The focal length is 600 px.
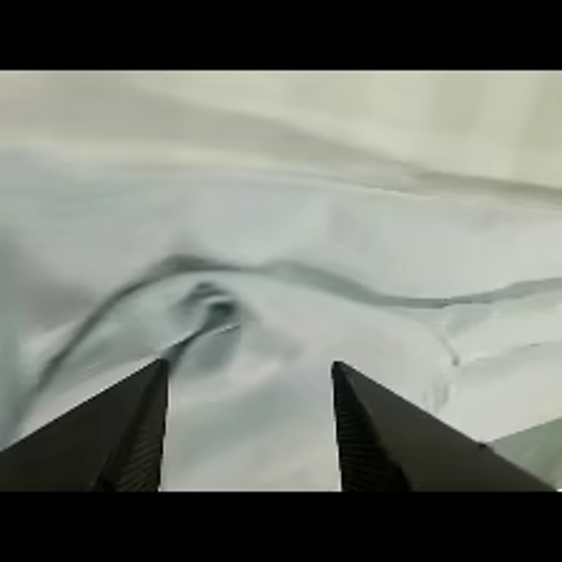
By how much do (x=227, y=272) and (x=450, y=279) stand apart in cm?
15.2

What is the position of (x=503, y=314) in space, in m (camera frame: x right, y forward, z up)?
(0.155, 0.389, -0.016)

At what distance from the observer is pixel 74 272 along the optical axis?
0.195 m

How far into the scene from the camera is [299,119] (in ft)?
0.727

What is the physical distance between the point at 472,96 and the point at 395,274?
0.294 ft

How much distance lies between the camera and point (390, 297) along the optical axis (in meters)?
0.305

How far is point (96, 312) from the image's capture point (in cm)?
20.7

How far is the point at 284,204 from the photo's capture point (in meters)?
0.236

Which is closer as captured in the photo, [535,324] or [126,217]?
[126,217]

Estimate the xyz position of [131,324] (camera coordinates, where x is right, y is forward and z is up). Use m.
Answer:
(-0.047, 0.218, -0.012)

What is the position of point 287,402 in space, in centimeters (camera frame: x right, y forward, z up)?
(1.2, 29.4, -5.5)

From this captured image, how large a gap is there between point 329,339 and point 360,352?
2.8cm

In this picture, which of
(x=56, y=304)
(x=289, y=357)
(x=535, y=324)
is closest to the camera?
(x=56, y=304)

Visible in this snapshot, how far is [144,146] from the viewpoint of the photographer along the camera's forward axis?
0.622 feet

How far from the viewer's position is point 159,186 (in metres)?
0.199

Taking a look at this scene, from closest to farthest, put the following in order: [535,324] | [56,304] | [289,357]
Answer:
[56,304], [289,357], [535,324]

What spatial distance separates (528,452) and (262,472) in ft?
1.117

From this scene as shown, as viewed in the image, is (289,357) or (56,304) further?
(289,357)

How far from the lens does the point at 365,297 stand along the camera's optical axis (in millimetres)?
293

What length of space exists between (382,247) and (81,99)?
6.28 inches

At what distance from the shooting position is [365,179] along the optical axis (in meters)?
0.256

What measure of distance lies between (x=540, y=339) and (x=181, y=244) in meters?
0.332

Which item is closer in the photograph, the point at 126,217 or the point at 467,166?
the point at 126,217
